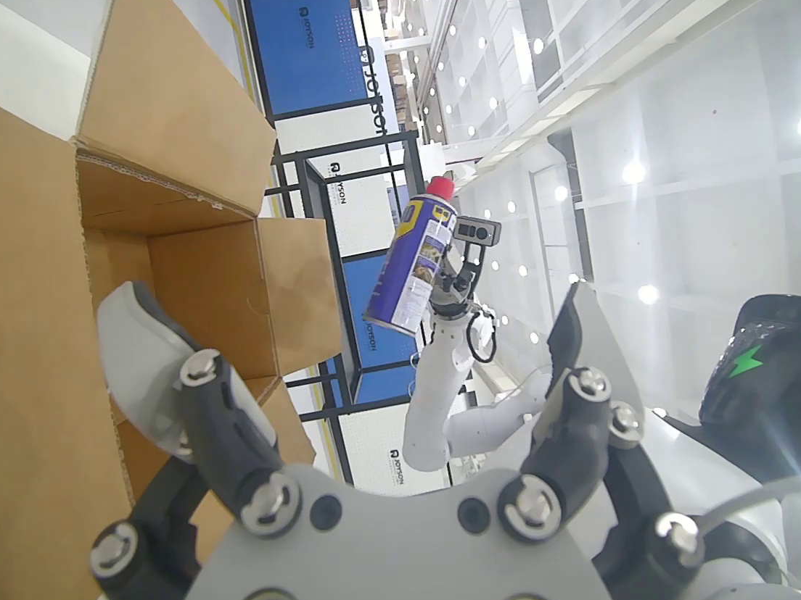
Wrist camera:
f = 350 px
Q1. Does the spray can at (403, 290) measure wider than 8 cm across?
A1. no

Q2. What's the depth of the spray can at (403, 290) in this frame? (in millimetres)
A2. approx. 393 mm

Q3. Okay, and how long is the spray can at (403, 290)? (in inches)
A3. approx. 7.7 in

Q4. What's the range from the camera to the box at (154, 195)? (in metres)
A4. approx. 0.306 m

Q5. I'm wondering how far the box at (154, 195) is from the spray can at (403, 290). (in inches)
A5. approx. 10.1 in

